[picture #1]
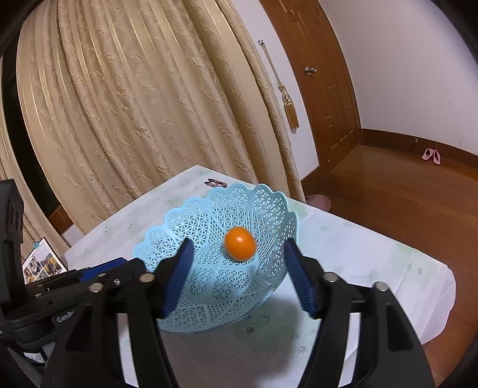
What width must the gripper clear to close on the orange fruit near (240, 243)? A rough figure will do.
4 centimetres
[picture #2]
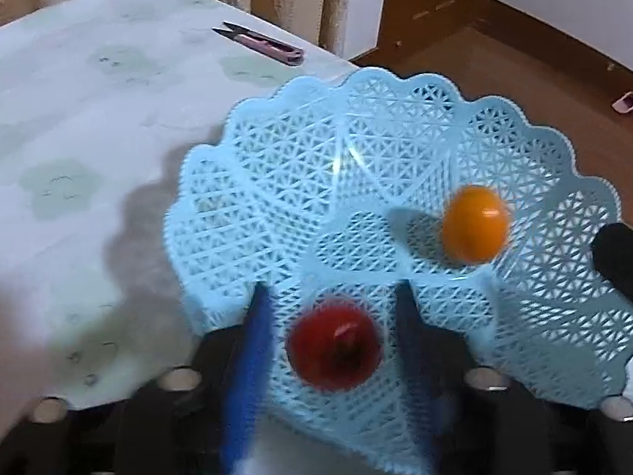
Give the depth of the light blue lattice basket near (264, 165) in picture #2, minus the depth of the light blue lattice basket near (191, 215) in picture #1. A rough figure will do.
-5 centimetres
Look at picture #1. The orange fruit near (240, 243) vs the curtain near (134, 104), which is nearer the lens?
the orange fruit
